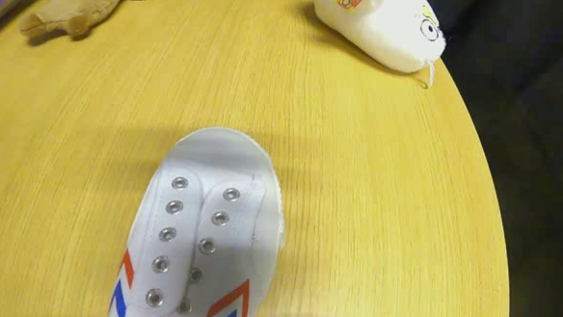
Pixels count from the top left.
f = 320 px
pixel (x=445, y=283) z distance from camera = 20.3cm
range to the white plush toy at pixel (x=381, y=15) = 29.9cm
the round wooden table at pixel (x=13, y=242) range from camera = 16.6cm
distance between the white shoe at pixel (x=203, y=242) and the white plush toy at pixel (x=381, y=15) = 31.0cm
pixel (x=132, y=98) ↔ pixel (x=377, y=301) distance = 28.3cm
